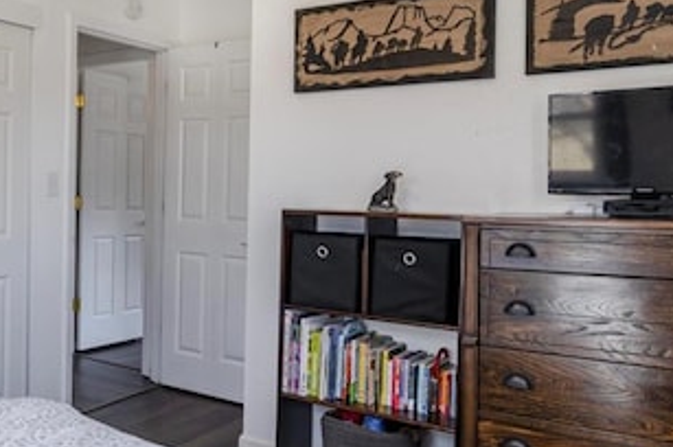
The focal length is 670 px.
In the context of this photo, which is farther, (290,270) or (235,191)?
(235,191)

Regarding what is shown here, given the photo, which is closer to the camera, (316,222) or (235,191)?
(316,222)

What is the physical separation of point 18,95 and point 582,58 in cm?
251

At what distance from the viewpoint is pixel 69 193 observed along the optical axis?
3360 millimetres

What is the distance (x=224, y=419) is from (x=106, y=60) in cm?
258

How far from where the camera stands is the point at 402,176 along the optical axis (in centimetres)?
287

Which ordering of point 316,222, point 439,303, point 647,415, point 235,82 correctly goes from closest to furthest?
point 647,415, point 439,303, point 316,222, point 235,82

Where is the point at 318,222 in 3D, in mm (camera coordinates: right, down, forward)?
(-95, -7, 3055)

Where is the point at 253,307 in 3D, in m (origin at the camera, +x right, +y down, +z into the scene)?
(-0.41, 0.40, 3.18)

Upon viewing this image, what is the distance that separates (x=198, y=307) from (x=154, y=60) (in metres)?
1.59

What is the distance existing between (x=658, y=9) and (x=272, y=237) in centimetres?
169

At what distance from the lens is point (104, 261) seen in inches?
196

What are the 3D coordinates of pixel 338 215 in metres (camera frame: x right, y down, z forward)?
(-0.01, -0.03, 2.82)

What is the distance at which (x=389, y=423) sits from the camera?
8.96ft

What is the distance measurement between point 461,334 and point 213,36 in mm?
2590

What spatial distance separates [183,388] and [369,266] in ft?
6.48

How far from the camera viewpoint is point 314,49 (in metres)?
3.01

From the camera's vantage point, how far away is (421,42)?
9.24 ft

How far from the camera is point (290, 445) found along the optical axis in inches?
116

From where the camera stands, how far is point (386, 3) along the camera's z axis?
9.42 ft

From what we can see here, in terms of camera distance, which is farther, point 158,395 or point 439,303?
point 158,395

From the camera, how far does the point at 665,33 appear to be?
2469 mm

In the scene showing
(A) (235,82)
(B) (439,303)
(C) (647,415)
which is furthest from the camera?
(A) (235,82)
